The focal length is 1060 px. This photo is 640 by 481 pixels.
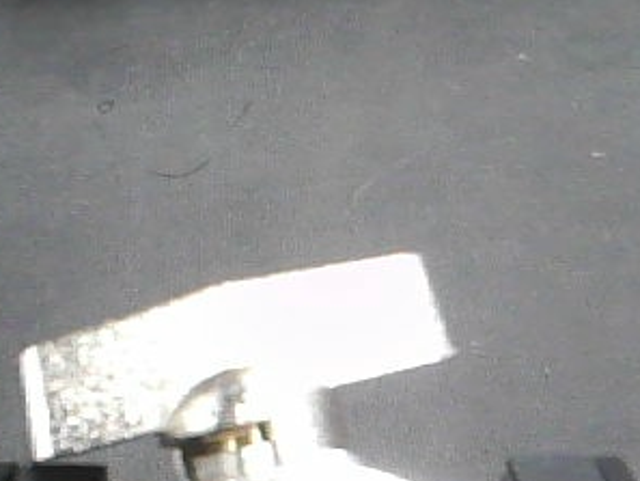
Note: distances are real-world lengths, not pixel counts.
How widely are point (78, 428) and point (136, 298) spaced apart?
48.3cm

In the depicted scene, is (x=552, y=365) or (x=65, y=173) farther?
(x=65, y=173)

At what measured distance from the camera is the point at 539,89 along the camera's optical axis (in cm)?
72.2

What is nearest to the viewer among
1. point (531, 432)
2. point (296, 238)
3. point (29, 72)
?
point (531, 432)

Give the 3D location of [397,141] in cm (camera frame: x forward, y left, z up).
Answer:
(68.6, -5.0, 6.4)

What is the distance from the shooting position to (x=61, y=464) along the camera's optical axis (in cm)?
11.1

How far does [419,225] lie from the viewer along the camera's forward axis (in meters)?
0.623

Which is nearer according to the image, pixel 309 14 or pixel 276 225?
pixel 276 225

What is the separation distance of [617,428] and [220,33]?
433mm

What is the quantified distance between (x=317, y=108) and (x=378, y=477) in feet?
2.053

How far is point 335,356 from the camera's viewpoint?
0.114 metres

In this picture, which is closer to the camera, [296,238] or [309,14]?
[296,238]

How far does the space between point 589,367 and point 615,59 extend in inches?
11.45

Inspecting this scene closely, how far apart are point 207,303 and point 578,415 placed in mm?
430

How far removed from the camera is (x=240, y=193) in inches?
25.71

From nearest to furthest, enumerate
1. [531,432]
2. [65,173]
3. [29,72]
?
[531,432] → [65,173] → [29,72]

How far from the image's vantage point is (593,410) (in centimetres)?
51.8

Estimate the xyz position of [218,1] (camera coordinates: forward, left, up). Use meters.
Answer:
(0.832, 0.080, 0.189)

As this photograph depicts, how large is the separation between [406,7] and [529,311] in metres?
0.327

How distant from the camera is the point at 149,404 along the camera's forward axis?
0.109m

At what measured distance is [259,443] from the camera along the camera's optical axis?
10.2 centimetres

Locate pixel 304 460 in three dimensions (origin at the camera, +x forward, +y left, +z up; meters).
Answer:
(0.100, 0.001, -0.021)

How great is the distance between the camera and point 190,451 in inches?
4.06
